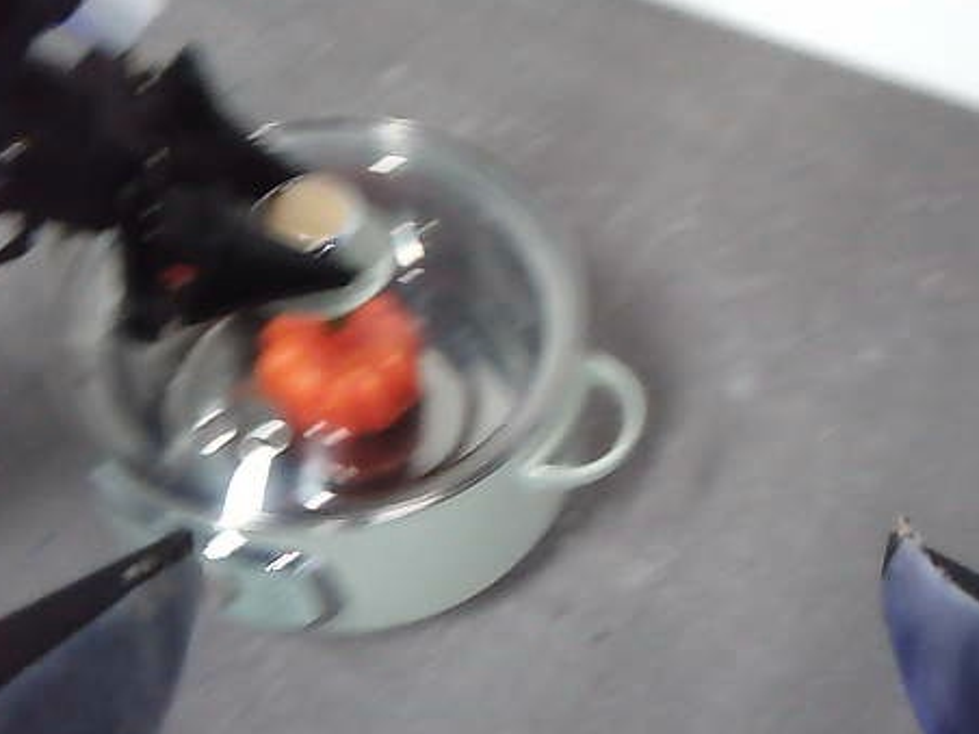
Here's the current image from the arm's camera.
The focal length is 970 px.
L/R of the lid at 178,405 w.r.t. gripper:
left
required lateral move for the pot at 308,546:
left
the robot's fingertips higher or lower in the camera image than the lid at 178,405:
lower
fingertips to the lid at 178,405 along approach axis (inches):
14
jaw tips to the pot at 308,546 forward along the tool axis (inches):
9
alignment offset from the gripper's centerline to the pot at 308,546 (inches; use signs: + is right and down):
-4, 5
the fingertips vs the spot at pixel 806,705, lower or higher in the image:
higher
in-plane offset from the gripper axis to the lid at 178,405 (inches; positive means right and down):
-8, 5
